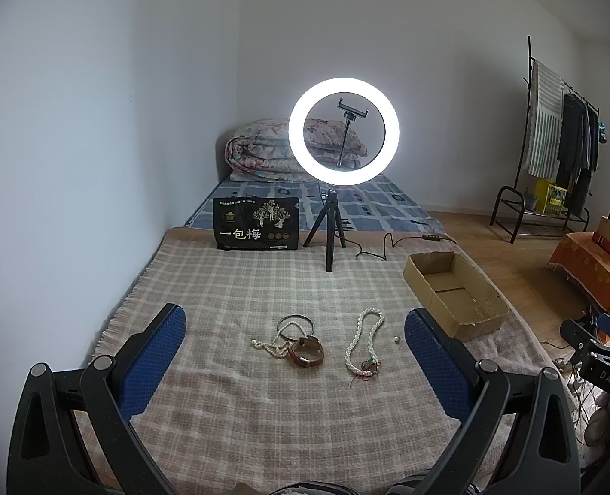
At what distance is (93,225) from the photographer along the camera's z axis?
0.393 meters

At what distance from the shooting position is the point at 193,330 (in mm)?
463

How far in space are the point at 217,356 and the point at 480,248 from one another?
1.757m

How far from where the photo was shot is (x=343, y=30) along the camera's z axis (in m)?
1.342

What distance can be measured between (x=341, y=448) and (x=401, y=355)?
0.691ft

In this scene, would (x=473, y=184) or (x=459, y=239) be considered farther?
(x=473, y=184)

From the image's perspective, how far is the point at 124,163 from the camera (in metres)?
0.480

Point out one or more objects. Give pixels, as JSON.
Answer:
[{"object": "brown leather band", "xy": [307, 351]}, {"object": "ring light", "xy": [343, 131]}, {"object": "looped pearl necklace", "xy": [363, 339]}]

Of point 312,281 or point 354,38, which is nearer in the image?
point 312,281

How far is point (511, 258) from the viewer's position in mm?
1422

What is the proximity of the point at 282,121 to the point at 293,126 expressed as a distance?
929 millimetres

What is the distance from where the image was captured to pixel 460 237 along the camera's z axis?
1654 mm

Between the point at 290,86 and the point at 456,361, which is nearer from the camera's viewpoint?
the point at 456,361

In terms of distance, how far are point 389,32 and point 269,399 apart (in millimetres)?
2108

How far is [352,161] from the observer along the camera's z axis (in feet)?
4.461

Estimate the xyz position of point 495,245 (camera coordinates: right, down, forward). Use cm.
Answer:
(140.1, 0.8, 157.5)

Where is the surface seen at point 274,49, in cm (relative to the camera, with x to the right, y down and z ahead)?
(-19.1, -131.9, 140.6)

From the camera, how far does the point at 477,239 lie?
1.645m
